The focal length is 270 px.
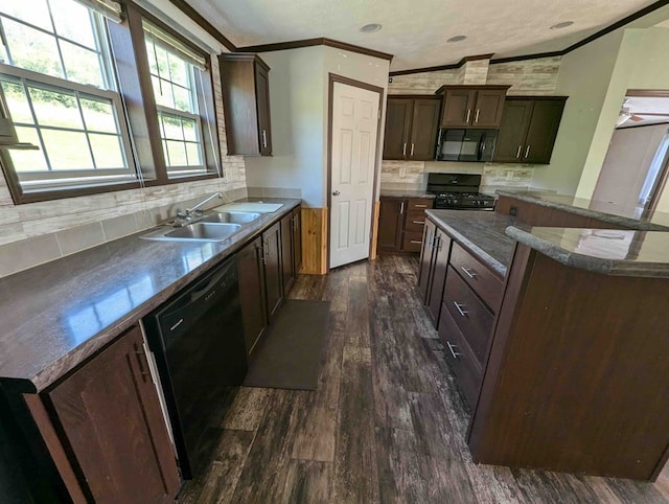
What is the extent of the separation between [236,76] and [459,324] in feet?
9.22

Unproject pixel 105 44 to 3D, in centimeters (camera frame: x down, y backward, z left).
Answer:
(-121, -156, 133)

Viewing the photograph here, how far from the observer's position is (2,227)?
1034 millimetres

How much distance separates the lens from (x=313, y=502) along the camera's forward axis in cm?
114

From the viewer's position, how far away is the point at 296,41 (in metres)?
2.73

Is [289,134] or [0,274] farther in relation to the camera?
[289,134]

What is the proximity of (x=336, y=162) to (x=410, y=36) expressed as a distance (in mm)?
1431

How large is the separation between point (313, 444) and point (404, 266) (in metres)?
2.72

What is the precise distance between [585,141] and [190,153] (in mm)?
4470

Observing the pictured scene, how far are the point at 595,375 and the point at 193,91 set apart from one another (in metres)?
3.27

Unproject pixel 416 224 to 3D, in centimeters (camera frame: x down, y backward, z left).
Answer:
(-41, -395, -121)

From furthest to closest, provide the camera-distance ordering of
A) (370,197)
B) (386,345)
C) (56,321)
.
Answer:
(370,197)
(386,345)
(56,321)

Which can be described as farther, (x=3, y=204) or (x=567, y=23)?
(x=567, y=23)

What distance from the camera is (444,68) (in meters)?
3.94

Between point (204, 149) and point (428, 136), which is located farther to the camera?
point (428, 136)

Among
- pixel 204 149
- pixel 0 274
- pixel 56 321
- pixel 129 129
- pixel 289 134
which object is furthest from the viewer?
pixel 289 134

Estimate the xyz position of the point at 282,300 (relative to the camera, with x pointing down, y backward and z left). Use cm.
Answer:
(47, -261, 50)

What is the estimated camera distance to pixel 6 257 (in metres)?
1.04

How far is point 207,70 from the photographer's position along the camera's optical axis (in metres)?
2.42

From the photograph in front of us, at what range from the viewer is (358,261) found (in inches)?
150

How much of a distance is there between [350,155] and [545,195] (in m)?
1.99

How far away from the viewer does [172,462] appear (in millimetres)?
1040

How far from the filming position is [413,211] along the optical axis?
154 inches
